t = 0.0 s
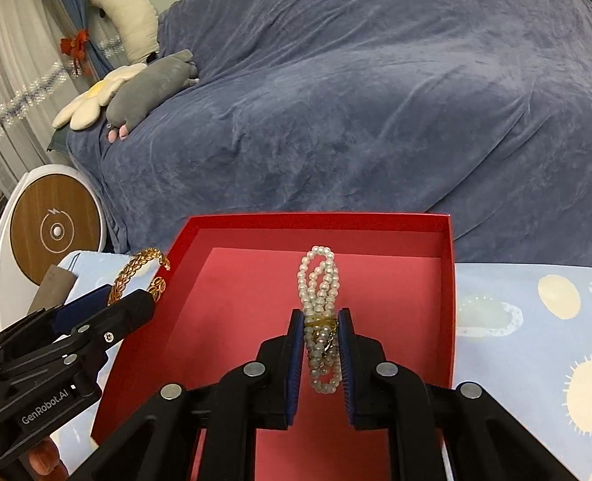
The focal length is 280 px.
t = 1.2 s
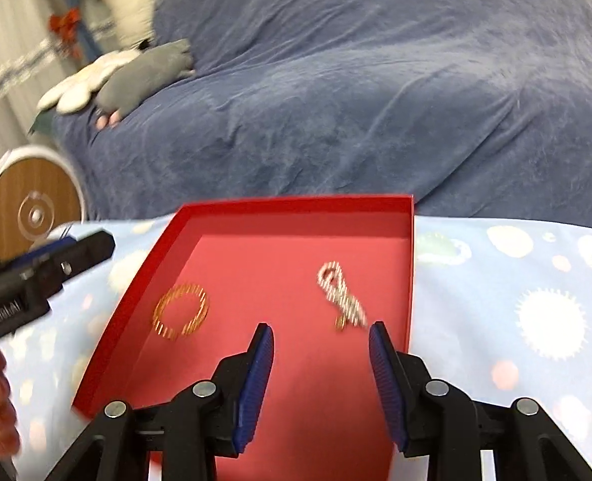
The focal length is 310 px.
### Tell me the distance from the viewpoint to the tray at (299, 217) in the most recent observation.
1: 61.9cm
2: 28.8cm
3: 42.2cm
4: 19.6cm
2

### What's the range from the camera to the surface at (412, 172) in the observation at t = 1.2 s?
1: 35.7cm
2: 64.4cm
2

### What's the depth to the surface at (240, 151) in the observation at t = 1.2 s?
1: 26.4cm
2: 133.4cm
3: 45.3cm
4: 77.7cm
4

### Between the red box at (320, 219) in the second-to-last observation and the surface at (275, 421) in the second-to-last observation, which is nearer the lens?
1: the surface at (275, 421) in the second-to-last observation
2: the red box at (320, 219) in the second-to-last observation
1

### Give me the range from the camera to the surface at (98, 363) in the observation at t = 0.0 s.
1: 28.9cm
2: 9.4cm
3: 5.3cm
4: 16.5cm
2

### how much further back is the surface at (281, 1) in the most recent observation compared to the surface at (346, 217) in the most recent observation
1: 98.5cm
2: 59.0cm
2

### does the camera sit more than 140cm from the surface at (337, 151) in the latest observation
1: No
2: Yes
1

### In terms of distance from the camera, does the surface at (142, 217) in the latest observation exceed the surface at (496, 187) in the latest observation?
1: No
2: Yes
2

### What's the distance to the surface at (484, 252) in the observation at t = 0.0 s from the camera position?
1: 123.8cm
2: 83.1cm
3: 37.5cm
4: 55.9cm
4

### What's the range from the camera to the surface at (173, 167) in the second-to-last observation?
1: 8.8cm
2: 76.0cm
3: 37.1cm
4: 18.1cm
2

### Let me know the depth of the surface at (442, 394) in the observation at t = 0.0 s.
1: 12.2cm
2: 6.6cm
2

